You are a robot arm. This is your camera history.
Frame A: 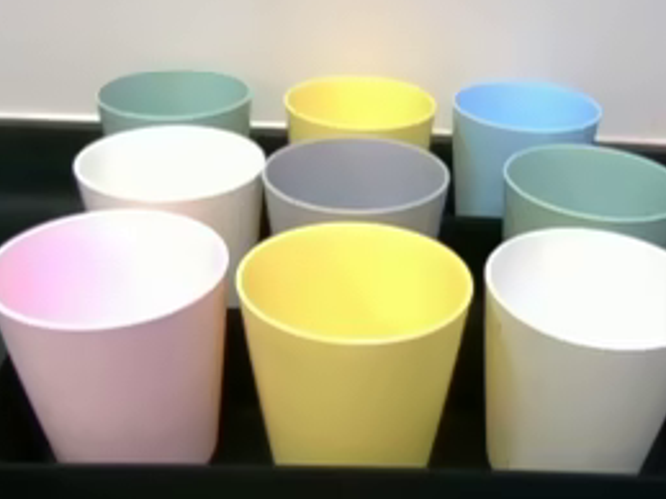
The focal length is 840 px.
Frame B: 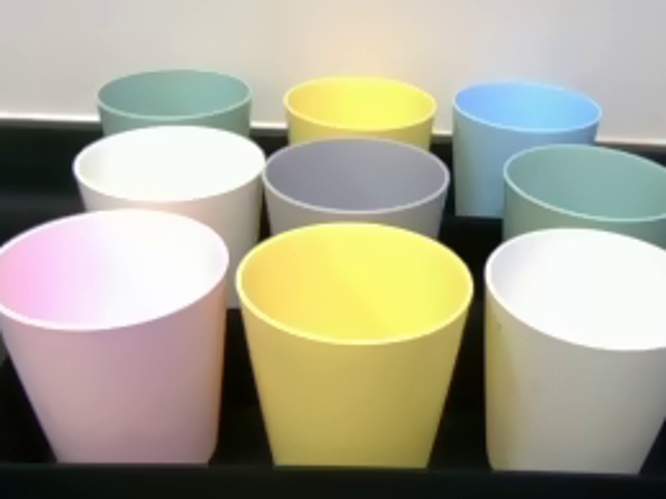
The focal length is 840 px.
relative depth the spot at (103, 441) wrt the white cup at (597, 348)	44 mm.
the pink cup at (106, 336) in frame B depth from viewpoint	246 mm.
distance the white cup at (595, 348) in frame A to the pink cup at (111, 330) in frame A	139 mm.
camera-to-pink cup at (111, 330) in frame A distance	245 mm.
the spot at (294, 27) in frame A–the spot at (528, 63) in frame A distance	129 mm.
